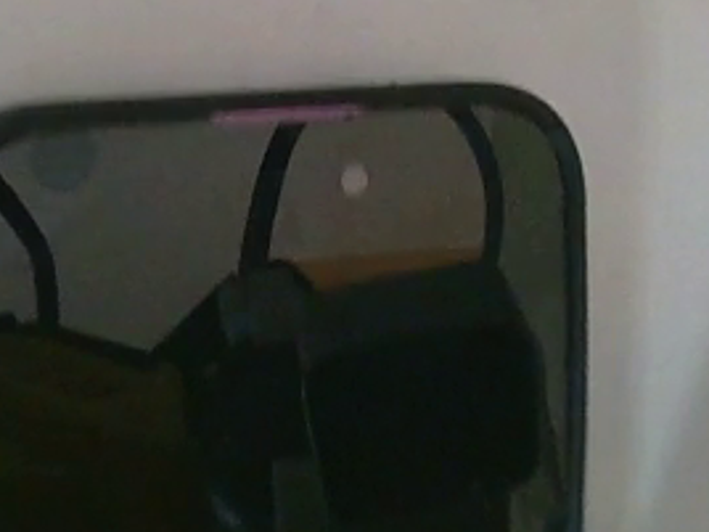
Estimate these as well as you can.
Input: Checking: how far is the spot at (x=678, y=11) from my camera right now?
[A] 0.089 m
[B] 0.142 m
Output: [B] 0.142 m
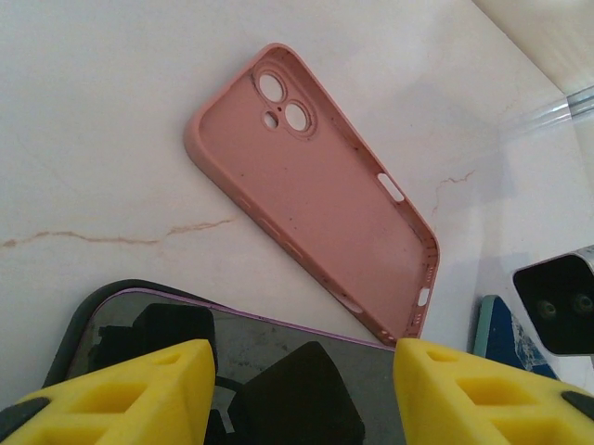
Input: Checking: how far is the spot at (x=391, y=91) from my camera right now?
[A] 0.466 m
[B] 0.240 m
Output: [B] 0.240 m
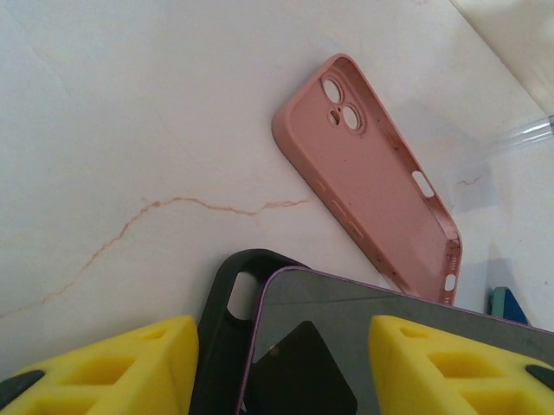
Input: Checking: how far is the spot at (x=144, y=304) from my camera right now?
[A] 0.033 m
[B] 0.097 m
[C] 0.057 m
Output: [B] 0.097 m
